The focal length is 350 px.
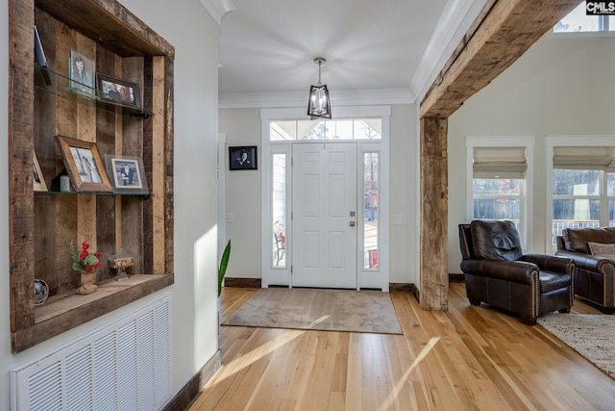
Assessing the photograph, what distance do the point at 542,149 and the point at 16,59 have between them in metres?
5.87

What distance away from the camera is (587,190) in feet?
17.0

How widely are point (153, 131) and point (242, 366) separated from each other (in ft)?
5.67

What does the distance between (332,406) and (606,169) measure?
5521mm

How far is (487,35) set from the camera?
1.89 meters

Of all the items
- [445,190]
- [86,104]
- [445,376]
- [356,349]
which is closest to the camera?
[86,104]

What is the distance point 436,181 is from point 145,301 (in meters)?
3.06

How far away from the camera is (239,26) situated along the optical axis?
278cm

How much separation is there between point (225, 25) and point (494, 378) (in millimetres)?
3236

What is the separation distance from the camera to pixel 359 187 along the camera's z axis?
4543 mm

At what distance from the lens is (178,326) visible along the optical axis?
1.92 meters

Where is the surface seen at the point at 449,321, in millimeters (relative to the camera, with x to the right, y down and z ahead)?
(1386, 1128, 3395)

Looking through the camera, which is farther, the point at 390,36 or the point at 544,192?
the point at 544,192

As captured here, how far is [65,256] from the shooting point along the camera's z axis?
143cm

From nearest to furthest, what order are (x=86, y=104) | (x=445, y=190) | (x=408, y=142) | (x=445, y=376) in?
(x=86, y=104) → (x=445, y=376) → (x=445, y=190) → (x=408, y=142)

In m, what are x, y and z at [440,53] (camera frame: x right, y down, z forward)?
(1.15, -1.31, 2.99)

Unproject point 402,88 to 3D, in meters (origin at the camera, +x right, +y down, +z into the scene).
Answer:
(1.18, -1.46, 4.31)

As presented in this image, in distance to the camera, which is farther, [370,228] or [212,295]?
[370,228]

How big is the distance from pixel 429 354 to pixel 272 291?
230 cm

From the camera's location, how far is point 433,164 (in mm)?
3705

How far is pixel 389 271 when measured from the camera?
4.52 meters

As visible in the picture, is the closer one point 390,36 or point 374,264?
point 390,36

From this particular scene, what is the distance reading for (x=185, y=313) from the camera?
6.59 ft
